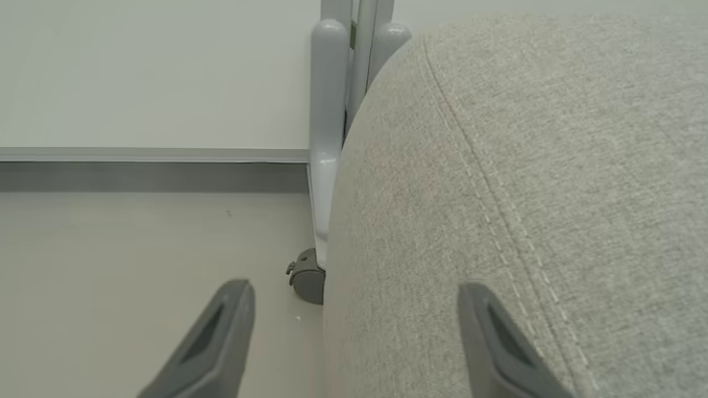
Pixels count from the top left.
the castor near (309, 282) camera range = 53.9 cm
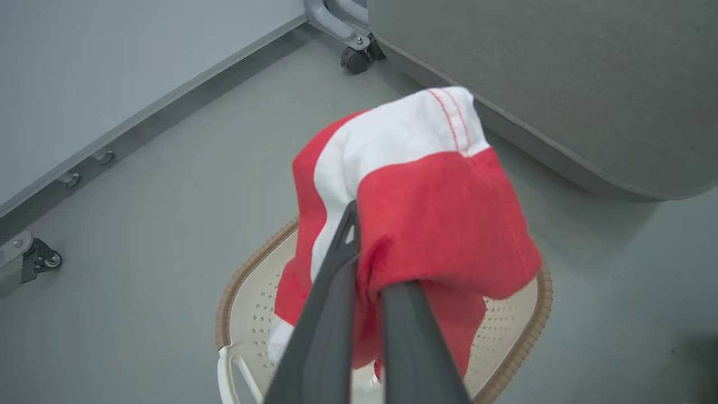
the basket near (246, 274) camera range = 28.1 cm
